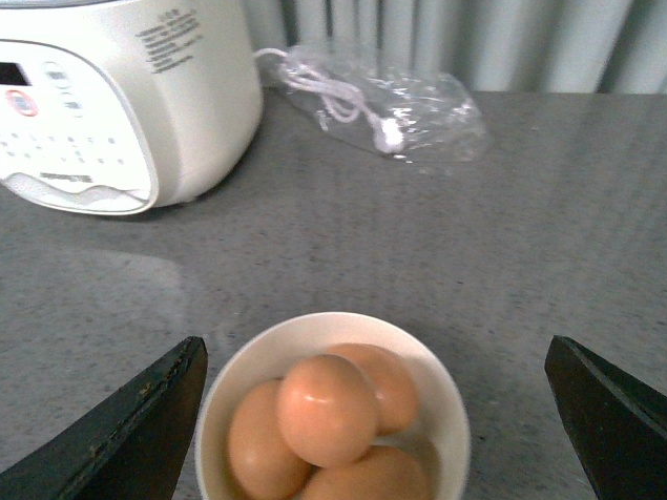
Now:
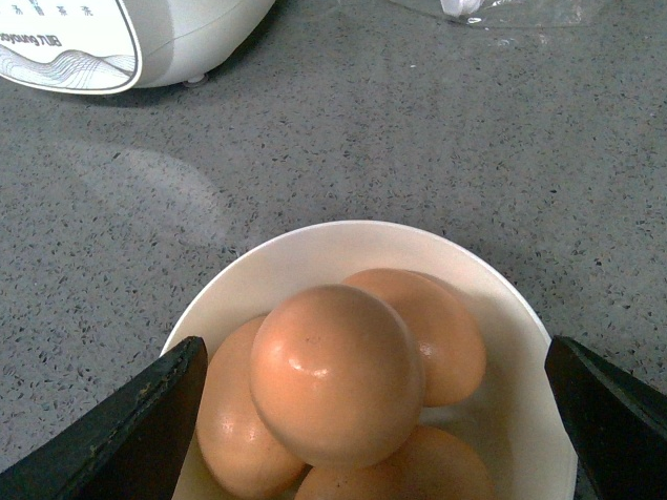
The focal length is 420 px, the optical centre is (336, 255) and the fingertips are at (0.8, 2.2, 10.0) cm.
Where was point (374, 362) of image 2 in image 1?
[353, 395]
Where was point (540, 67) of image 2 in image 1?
[447, 192]
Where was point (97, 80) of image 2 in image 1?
[115, 205]
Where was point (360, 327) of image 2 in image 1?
[345, 376]
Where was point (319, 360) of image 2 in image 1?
[324, 394]
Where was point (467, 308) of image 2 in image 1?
[404, 367]
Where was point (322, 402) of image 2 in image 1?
[326, 418]
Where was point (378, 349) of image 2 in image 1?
[356, 389]
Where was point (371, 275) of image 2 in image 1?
[343, 348]
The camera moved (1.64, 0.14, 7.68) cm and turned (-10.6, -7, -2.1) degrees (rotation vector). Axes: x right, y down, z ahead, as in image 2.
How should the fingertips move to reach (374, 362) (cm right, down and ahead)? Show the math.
Same point in image 1: (353, 395)
Lens distortion: small
Without the rotation = (353, 395) rotated by (10.6, 7, 2.1) degrees = (400, 315)
Disparity in y = 315 − 362 = -47 px
Pixels from centre = 315 − 255 = 60 px
Depth = (focal length × move down − pixels from centre × move ahead) ÷ disparity = (420 × 0.14 − 60 × 7.68) ÷ (-47) = (58.8 − 460.8) ÷ (-47) = -402 ÷ (-47) = 8.6 cm
Right of the camera = (x − centre x) × depth ÷ focal length = (374 − 336) × 8.6 ÷ 420 = 0.8 cm
Down from the camera = (y − centre y) × depth ÷ focal length = (362 − 255) × 8.6 ÷ 420 = 2.2 cm
Offset = (right, down, depth) − fingertips = (0.8, 2.2, 8.6) − (0.8, 2.2, 10.0) = (0.0, 0.0, -1.4) cm
Between the fingers? yes
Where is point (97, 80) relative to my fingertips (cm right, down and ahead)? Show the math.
Same point in image 1: (115, 205)
Lens distortion: small
Without the rotation = (115, 205) rotated by (10.6, 7, 2.1) degrees = (173, 121)
Disparity in x = 173 − 97 = 76 px
Pixels from centre = 173 − 336 = -163 px
Depth = (focal length × move right − pixels from centre × move ahead) ÷ disparity = (420 × 1.64 − (-163) × 7.68) ÷ 76 = (688.8 − (-1251.84)) ÷ 76 = 1940.64 ÷ 76 = 25.5 cm
Right of the camera ≈ -14.8 cm
Down from the camera ≈ -10.8 cm
Offset = (right, down, depth) − fingertips = (-14.8, -10.8, 25.5) − (0.8, 2.2, 10.0) = (-15.6, -13.0, 15.5) cm
Between the fingers? no
